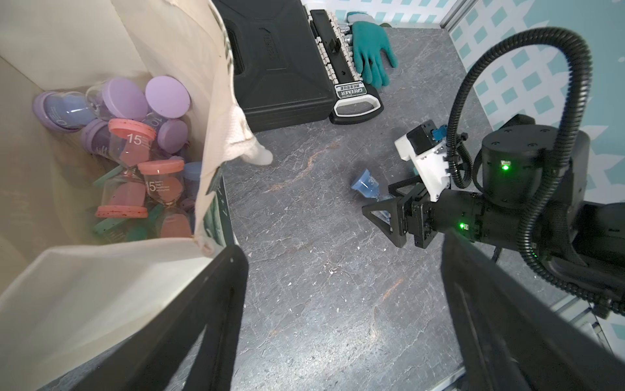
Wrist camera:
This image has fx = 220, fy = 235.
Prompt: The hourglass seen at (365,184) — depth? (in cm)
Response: The depth is 43.6 cm.

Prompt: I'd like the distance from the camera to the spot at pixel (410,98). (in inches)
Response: About 21.7 in from the camera.

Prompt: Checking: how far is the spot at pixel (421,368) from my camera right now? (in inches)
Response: It's 15.0 in away.

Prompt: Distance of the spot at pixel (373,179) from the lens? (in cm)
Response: The camera is 46.7 cm from the spot at pixel (373,179).

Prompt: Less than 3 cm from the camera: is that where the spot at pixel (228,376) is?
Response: No.

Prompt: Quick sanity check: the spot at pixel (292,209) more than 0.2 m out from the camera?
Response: Yes.

